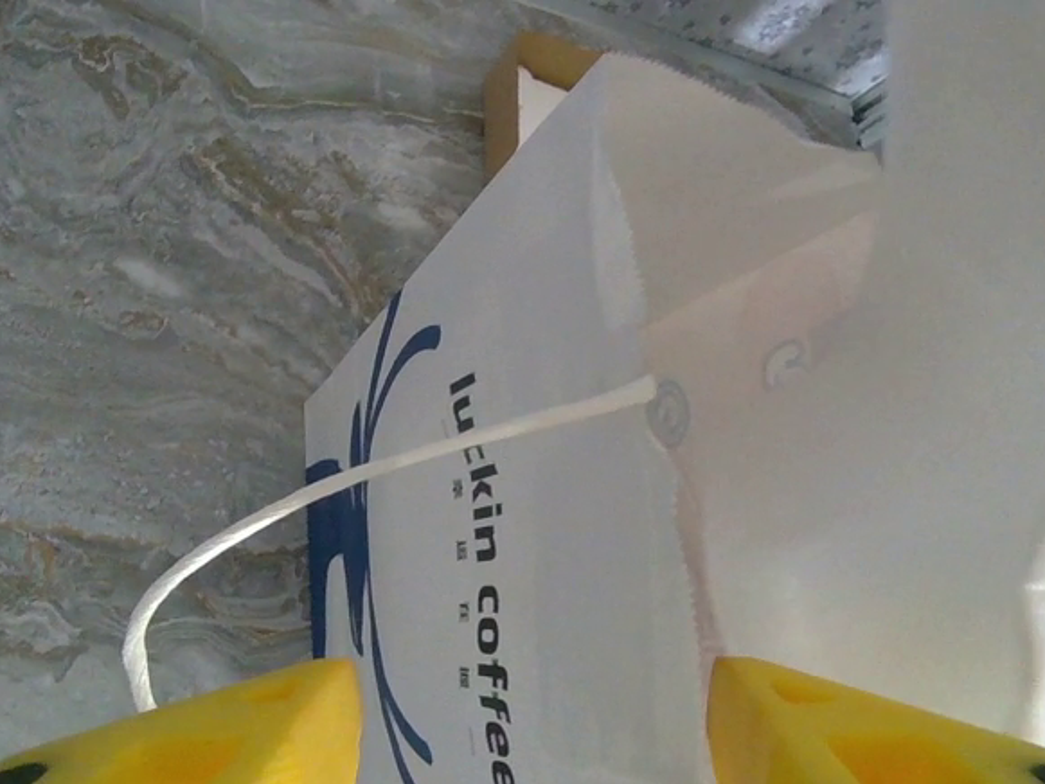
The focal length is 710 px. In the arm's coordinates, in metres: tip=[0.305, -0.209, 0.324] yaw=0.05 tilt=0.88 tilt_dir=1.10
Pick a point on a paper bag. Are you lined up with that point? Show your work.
Paper bag: at (517, 601)
Where the gripper would land if lowered straight down: (215, 655)
Offset right in the picture: about 0.038 m
Offset up in the picture: about 0.016 m
Picture right, in the arm's axes = (cos(yaw), sin(yaw)) = (cos(0.05), sin(0.05)) = (0.999, 0.050)
Picture up, in the arm's axes = (-sin(yaw), cos(yaw)) = (-0.050, 0.999)
Move = offset right * picture right + offset up * picture up = 0.038 * (0.999, 0.050) + 0.016 * (-0.050, 0.999) = (0.037, 0.018) m
Goal = tip + move = (0.305, -0.209) + (0.037, 0.018) = (0.342, -0.191) m
Length of the move = sqrt(0.037^2 + 0.018^2) = 0.041 m
Lined up (within 0.02 m)? 0.041 >= 0.02, so no
